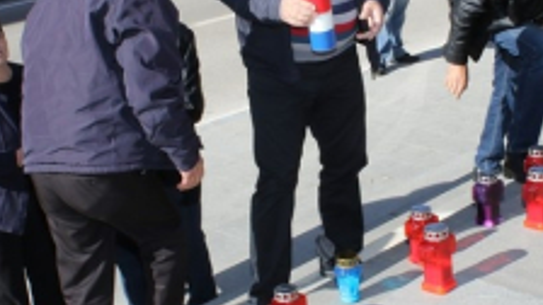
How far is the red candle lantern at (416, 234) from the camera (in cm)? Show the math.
Edges: (429, 206), (408, 258)
Physical span ~ 24.5 cm
Apparent span = sqrt((429 - 408)**2 + (258 - 206)**2) = 56 px
Focal length ~ 1160 px
Distance = focal length * physical span / apparent span = 1160 * 24.5 / 56 = 507.5 cm
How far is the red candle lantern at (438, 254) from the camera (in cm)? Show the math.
Edges: (438, 222), (439, 295)
Physical span ~ 29.9 cm
Apparent span = sqrt((439 - 438)**2 + (295 - 222)**2) = 73 px
Distance = focal length * physical span / apparent span = 1160 * 29.9 / 73 = 475.1 cm
